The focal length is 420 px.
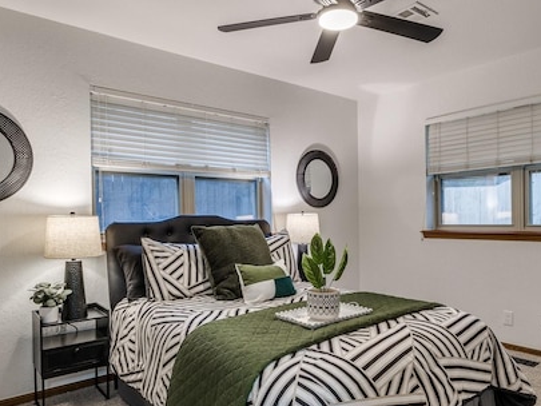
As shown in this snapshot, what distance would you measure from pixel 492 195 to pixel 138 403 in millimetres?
3483

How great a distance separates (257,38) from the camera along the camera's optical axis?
3.19 metres

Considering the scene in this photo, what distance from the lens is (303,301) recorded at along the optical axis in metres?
2.48

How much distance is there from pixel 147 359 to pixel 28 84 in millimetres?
1954

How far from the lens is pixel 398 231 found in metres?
4.52

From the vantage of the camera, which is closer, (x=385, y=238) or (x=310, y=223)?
(x=310, y=223)

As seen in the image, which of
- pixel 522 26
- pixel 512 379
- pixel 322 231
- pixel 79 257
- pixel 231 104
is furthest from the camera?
pixel 322 231

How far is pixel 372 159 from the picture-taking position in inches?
189

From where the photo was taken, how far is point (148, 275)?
8.58ft

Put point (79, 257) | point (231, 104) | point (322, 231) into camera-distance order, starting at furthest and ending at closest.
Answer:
1. point (322, 231)
2. point (231, 104)
3. point (79, 257)

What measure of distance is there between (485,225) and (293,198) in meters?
1.81

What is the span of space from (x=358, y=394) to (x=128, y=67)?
2.80m

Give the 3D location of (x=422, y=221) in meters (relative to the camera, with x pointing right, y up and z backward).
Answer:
(1.54, -0.19, -4.34)

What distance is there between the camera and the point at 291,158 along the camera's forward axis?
4223 millimetres

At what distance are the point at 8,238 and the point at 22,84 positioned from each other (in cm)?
101

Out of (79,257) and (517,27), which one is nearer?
(79,257)

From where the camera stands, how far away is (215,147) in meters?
3.69

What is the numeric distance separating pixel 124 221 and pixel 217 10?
5.41 ft

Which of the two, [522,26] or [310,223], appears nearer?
[522,26]

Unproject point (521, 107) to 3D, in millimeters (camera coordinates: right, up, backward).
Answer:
(2120, 800, -3705)

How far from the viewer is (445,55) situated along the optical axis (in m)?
3.67

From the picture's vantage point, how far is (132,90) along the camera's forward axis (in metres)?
3.19

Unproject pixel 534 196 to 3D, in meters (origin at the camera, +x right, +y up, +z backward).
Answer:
(2.26, 0.04, -3.71)
